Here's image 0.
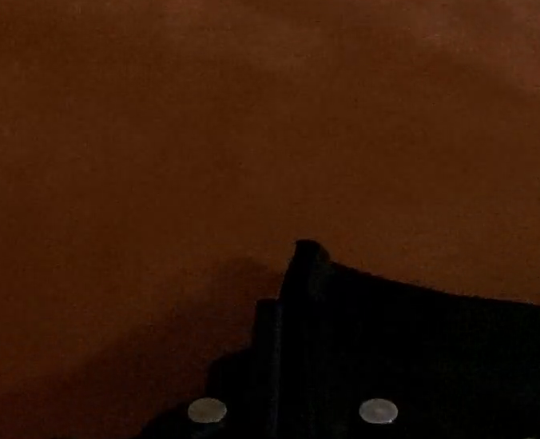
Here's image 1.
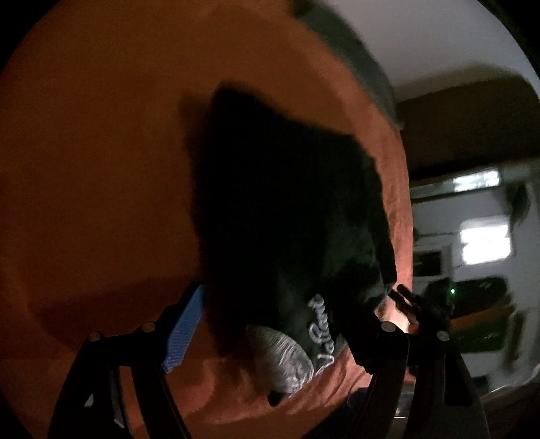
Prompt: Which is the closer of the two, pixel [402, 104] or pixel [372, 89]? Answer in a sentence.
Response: For pixel [402, 104] versus pixel [372, 89], closer to the camera is pixel [372, 89].

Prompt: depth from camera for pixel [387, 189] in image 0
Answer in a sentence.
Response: The distance from the camera to pixel [387, 189] in image 0 is 15.0 cm.

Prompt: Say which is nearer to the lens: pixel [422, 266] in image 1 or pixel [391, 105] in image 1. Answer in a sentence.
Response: Looking at pixel [422, 266] in image 1 and pixel [391, 105] in image 1, the camera sits closer to pixel [391, 105] in image 1.

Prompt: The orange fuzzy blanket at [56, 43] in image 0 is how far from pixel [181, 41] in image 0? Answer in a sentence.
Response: Between pixel [181, 41] in image 0 and the orange fuzzy blanket at [56, 43] in image 0, the distance is 4.2 cm.

